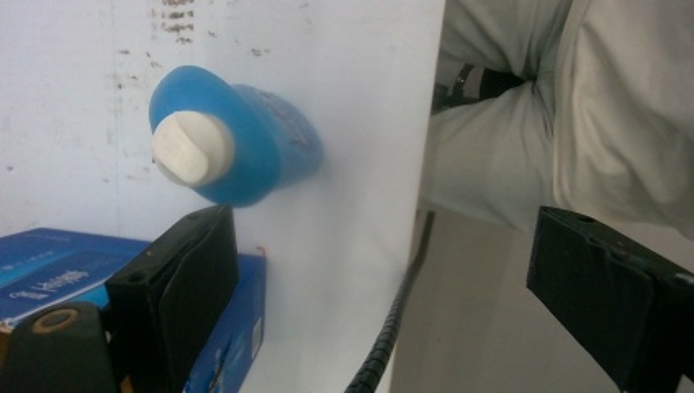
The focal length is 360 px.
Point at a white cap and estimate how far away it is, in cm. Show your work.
Pixel: (192, 140)
Edges: (153, 149), (233, 149)
Apparent size = 233 − 153 = 80 px
Physical size ≈ 3.2 cm
Distance from the camera = focal length × physical size ÷ apparent size = 360 × 3.2 ÷ 80 = 14.4 cm
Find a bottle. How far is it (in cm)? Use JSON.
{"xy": [238, 148], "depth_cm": 16.1}
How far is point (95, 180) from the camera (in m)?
0.36
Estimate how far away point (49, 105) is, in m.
0.35
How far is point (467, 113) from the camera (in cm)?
48.0
